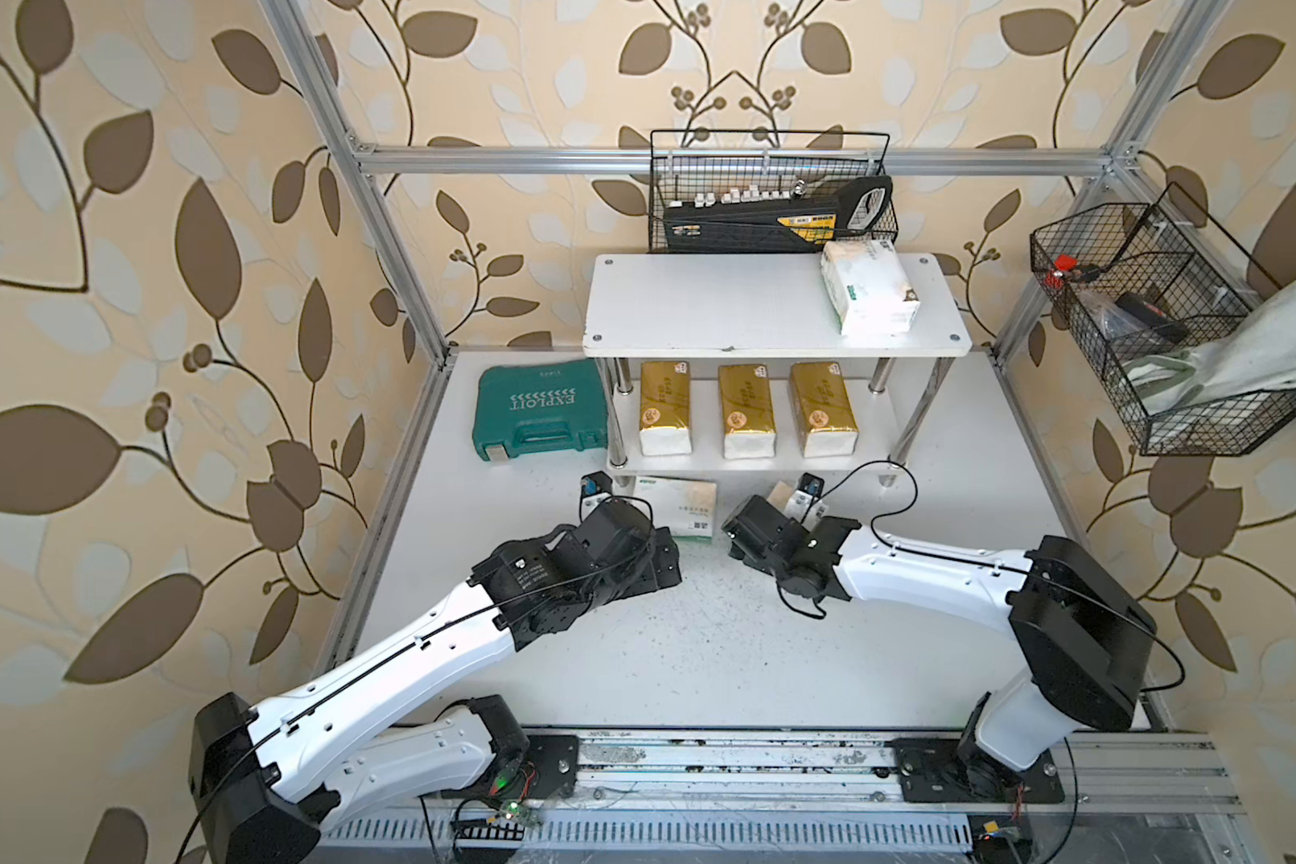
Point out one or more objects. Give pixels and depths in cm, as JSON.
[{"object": "white two-tier shelf", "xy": [710, 312], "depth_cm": 79.6}, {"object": "aluminium cage frame", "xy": [380, 171], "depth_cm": 96.6}, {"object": "green plastic tool case", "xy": [544, 406], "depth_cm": 107.0}, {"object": "black yellow tool box", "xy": [795, 216], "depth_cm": 82.6}, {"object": "aluminium base rail", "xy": [632, 791], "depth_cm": 74.0}]
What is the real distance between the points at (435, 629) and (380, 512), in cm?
67.2
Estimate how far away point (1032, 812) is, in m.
0.734
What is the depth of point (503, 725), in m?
0.668
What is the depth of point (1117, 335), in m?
0.746
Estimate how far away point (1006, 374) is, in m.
1.265
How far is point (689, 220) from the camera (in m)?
0.838
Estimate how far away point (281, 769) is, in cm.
40.0
